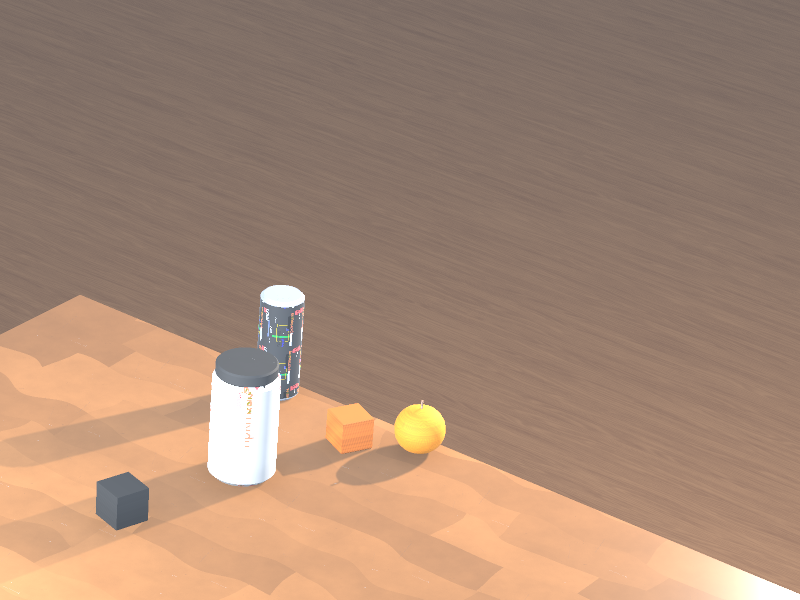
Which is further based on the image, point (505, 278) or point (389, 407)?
point (505, 278)

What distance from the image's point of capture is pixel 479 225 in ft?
20.732

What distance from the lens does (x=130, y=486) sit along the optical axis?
340.9 centimetres

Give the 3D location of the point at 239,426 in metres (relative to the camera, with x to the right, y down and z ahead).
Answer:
(-0.181, 0.143, 3.466)

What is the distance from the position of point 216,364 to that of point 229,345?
2311 mm

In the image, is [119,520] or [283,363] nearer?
[119,520]

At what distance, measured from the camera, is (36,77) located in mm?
6837

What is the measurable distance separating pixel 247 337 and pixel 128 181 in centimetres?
71.7

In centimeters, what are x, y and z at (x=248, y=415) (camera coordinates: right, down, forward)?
(-17.1, 13.0, 346.0)

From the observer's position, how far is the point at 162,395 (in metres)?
3.685

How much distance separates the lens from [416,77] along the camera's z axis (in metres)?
6.994

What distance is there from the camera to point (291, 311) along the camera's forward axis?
3.637 m

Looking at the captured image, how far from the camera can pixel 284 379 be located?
3.677 metres

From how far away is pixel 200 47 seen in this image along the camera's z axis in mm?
7060

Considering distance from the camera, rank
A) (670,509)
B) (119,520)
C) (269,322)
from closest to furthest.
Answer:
1. (119,520)
2. (269,322)
3. (670,509)

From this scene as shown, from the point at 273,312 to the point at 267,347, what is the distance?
0.049 metres

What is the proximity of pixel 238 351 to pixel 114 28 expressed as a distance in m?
3.728
